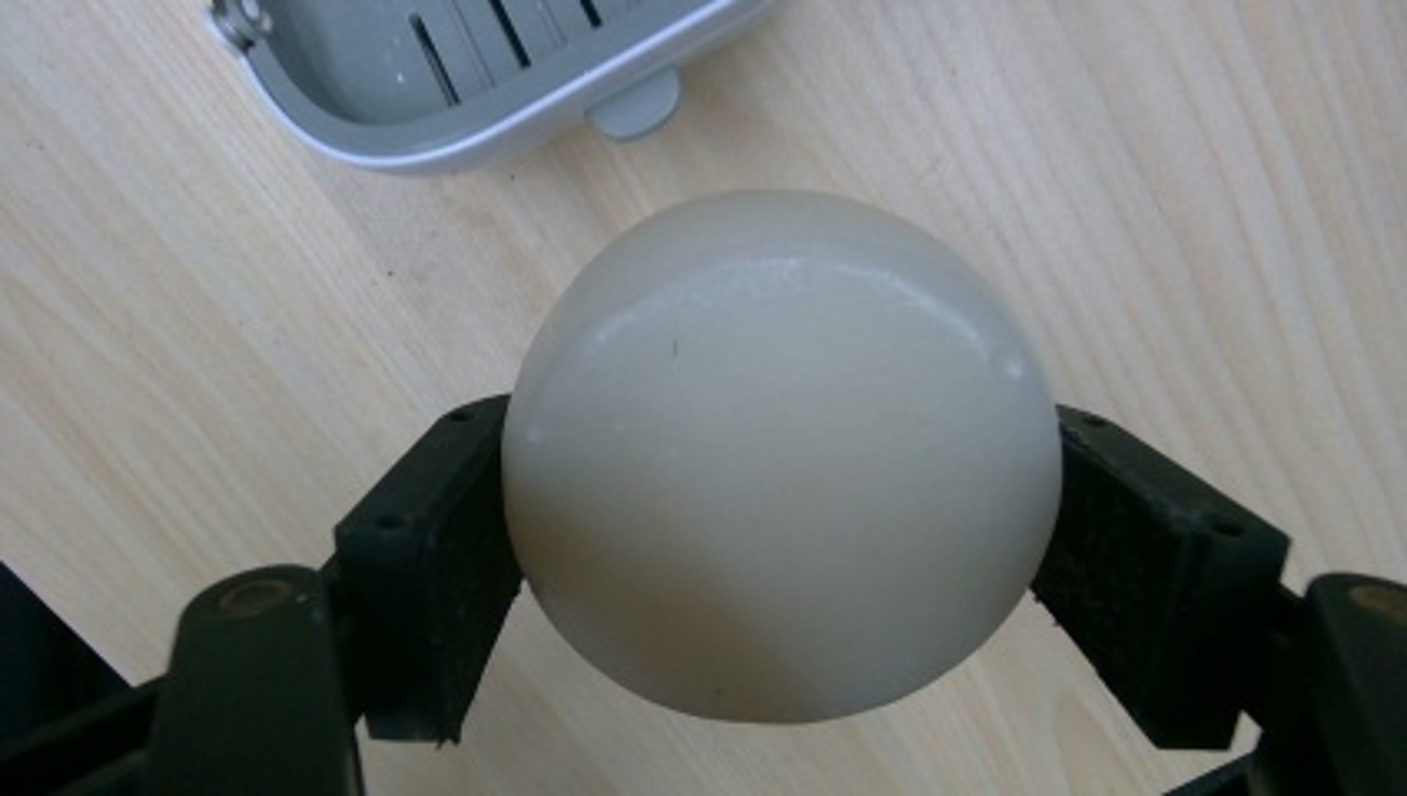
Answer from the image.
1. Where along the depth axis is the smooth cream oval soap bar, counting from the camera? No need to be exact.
3 inches.
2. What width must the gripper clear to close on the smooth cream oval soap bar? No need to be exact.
2 inches.
